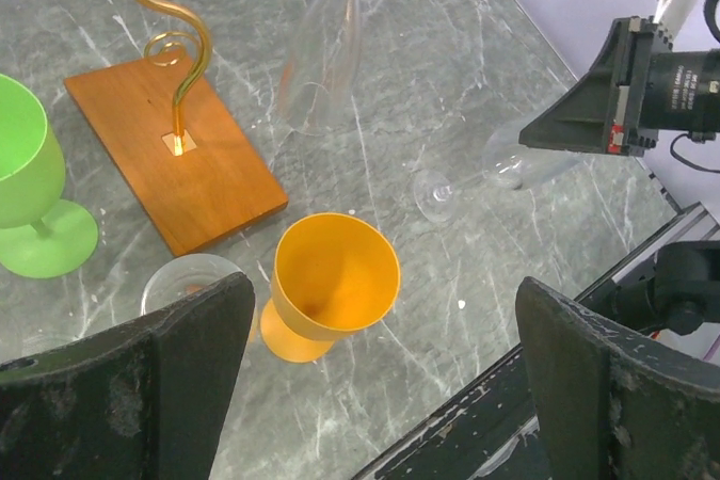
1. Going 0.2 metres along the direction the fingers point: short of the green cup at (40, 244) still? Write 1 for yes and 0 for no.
0
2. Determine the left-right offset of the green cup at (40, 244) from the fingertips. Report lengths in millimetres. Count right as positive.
-303
